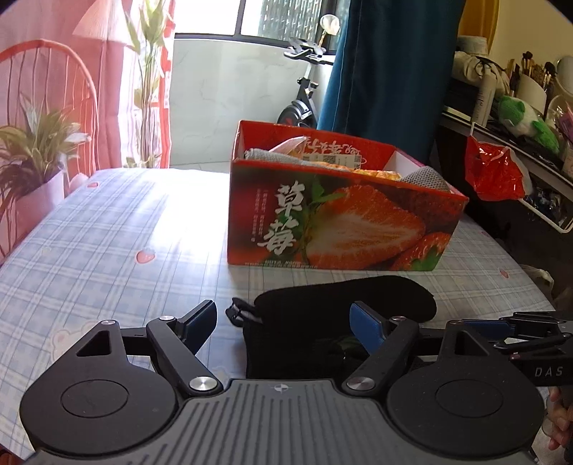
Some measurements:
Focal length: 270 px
Query: Locate a red plastic bag and estimate the distance from the camera (centimeters).
Result: (x=494, y=173), 42 centimeters
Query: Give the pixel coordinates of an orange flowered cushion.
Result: not in frame
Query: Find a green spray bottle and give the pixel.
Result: not in view
Query: Can you see the red strawberry box? Reply YES or NO.
Result: YES
